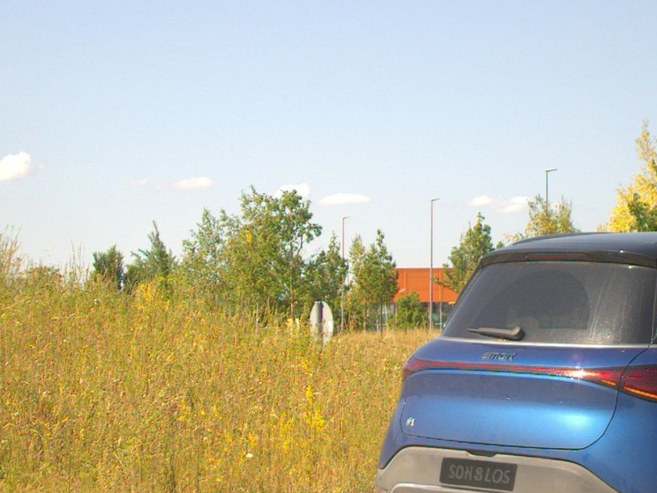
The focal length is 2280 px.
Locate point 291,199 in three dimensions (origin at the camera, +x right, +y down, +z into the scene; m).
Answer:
(-1.22, -1.55, 75.88)

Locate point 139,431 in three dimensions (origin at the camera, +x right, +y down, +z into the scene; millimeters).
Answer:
(-1222, 1188, 14698)

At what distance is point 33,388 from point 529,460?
7203 millimetres

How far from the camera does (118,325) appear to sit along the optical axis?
20.0 m

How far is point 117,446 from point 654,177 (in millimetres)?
63428

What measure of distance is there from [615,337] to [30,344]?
359 inches

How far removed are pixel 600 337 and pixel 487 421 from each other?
0.56 m

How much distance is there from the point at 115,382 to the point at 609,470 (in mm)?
7872

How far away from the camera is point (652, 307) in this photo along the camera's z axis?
9.28 metres

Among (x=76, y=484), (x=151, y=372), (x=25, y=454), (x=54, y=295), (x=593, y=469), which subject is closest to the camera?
(x=593, y=469)

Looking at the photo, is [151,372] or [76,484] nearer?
[76,484]

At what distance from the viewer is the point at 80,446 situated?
1472cm

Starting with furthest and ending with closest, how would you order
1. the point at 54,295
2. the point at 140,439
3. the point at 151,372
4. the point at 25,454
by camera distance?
the point at 54,295
the point at 151,372
the point at 140,439
the point at 25,454

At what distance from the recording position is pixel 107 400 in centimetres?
1583

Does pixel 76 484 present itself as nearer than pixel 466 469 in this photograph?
No

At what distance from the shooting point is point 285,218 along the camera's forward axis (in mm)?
75509

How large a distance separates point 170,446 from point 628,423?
6.87 meters

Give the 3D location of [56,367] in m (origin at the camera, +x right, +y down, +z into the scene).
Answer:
(-1.94, 0.85, 16.20)

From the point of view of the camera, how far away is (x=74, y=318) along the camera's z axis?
19852 millimetres

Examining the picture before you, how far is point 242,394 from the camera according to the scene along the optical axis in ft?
53.8

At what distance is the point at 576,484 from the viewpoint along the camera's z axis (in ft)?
29.1

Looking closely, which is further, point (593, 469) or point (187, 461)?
point (187, 461)

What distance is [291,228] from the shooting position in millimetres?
75177
